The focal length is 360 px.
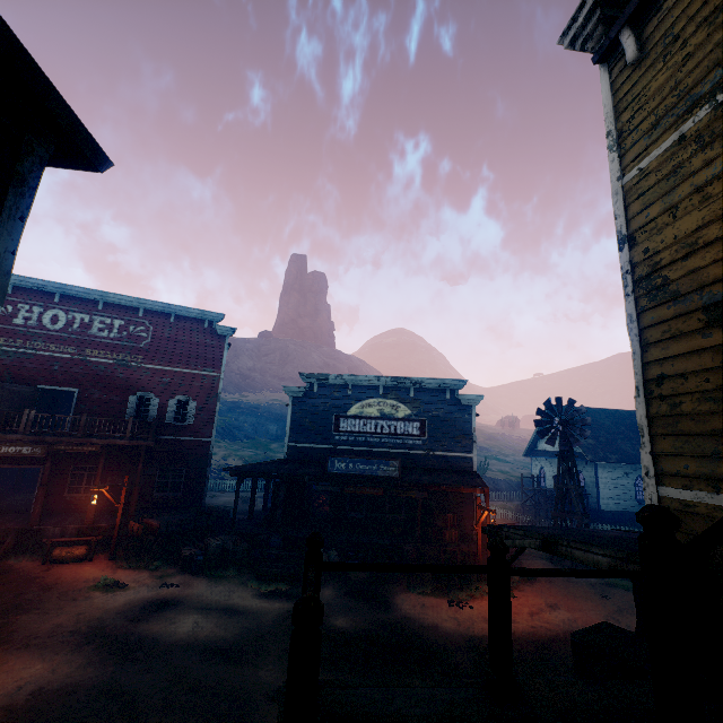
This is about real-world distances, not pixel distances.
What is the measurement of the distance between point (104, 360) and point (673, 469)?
24193mm

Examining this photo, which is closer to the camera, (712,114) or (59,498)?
(712,114)

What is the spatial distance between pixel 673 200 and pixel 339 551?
16.7 m

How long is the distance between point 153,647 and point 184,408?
17931 mm

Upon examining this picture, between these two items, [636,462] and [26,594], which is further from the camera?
[636,462]

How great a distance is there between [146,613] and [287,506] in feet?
26.2

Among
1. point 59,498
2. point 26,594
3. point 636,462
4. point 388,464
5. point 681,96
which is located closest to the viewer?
point 681,96

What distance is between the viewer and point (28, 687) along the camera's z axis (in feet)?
24.7

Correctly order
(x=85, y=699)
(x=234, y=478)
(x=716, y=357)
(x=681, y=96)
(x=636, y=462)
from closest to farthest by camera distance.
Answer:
1. (x=716, y=357)
2. (x=681, y=96)
3. (x=85, y=699)
4. (x=636, y=462)
5. (x=234, y=478)

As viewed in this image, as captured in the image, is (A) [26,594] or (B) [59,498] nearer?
(A) [26,594]

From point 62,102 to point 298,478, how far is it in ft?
54.4

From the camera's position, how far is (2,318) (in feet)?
61.4

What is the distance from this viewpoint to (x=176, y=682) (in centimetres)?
792

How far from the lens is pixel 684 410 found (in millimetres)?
3846

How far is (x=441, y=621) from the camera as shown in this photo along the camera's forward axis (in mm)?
11336

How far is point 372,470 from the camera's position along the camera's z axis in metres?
17.0

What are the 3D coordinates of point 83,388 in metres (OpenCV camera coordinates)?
(-15.13, 1.44, 19.64)

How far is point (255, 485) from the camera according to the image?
64.4 ft

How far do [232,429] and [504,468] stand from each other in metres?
40.5

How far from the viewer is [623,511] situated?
101 feet

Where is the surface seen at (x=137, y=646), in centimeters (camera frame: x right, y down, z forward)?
(-568, 722, 916)

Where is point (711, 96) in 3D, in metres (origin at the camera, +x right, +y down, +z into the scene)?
(3.70, -2.80, 3.82)

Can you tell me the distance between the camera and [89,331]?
66.3ft
